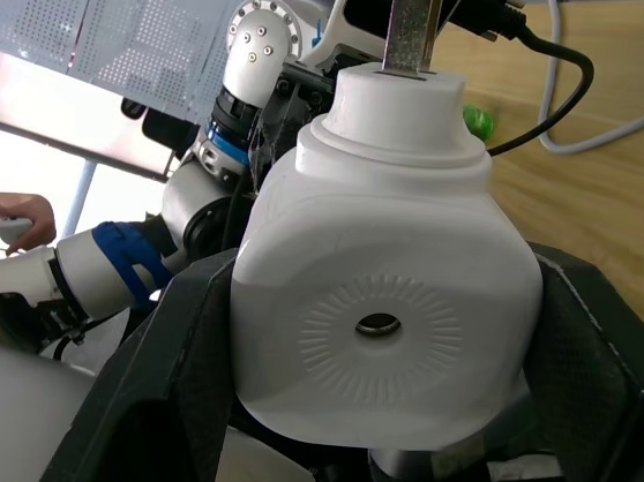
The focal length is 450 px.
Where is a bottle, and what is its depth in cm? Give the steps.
Position in the image: (386, 288)
Edge pixels: (242, 243), (539, 274)
Apparent span = √((539 − 242)² + (274 − 243)²) = 299 px
True span ≈ 5.2 cm
Depth = focal length × true span ÷ apparent span = 450 × 5.2 ÷ 299 = 7.8 cm
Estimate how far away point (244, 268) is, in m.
0.076
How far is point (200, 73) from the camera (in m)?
1.253
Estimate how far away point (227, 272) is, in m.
0.086
